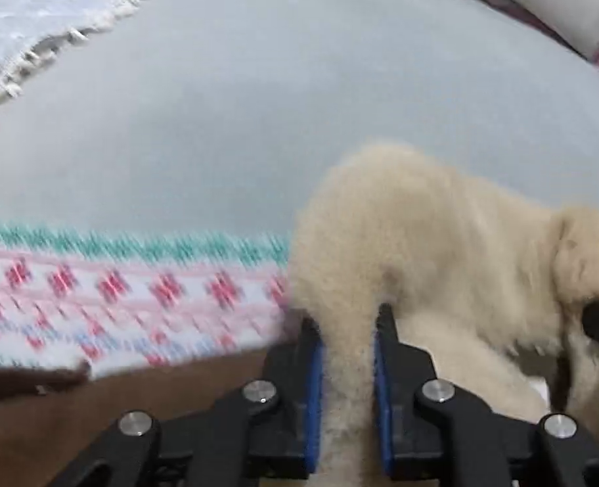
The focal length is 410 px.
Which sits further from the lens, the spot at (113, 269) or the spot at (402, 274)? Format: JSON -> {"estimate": "spot at (113, 269)"}
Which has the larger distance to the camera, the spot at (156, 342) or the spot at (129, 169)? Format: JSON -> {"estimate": "spot at (129, 169)"}
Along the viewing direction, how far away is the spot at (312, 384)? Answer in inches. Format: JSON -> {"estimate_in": 3.4}
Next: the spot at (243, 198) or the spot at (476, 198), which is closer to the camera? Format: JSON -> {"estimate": "spot at (476, 198)"}
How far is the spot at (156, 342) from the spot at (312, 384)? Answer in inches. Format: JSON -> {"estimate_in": 4.0}
